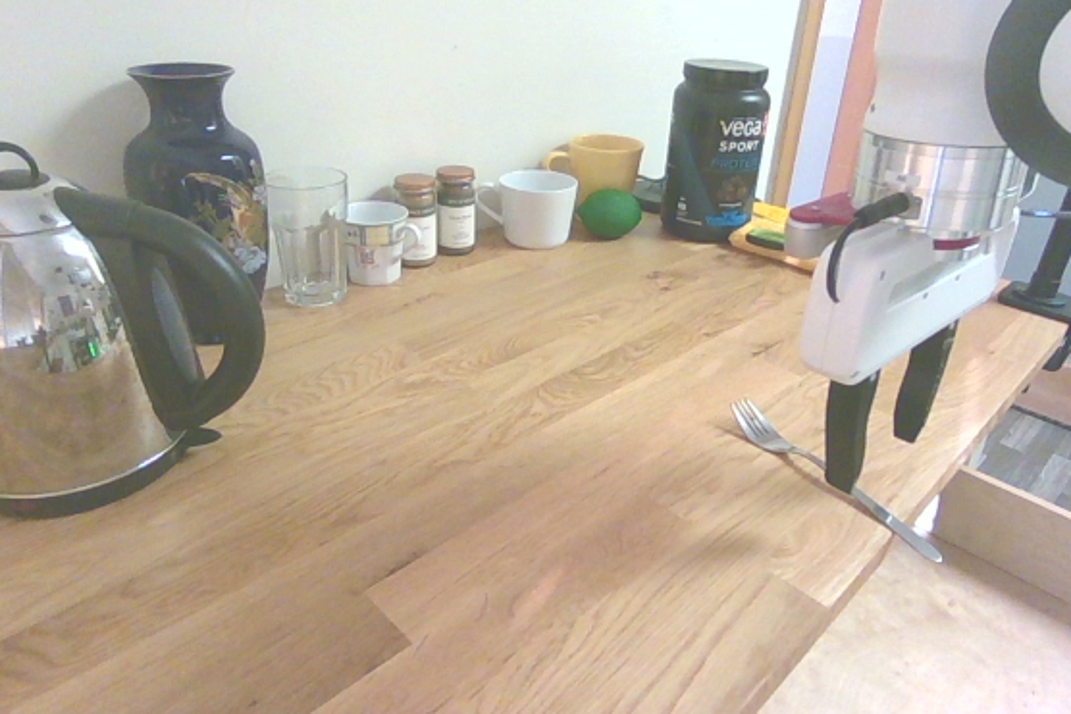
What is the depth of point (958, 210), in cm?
40.3
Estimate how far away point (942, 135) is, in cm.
39.2
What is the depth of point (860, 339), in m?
0.398
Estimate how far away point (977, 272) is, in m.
0.485
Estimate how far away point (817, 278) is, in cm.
40.7
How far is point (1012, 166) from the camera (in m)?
0.397
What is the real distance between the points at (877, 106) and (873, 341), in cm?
13.2
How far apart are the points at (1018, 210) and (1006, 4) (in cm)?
16.0
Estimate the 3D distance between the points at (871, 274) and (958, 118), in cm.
9.2
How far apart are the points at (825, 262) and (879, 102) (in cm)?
9.9
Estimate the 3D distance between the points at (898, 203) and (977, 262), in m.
0.115
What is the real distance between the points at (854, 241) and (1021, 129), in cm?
9.7
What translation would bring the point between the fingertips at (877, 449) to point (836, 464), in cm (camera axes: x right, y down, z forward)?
-4.0, 0.4, -3.0
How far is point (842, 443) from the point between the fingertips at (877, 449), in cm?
5.9
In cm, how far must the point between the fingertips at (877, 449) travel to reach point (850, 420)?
7.4
